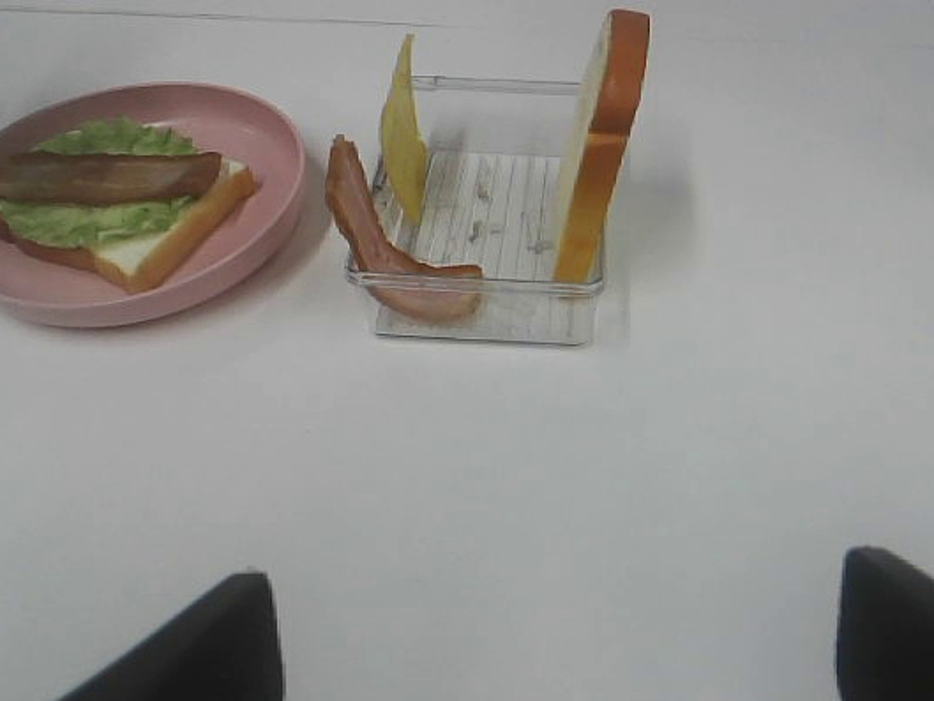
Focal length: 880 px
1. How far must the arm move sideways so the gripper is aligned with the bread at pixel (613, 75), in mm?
Right: 39 mm
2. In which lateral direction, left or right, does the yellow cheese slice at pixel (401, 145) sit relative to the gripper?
Left
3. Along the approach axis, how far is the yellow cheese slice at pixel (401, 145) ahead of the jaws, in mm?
Around 441 mm
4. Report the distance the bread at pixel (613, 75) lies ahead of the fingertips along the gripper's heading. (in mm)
Around 345 mm
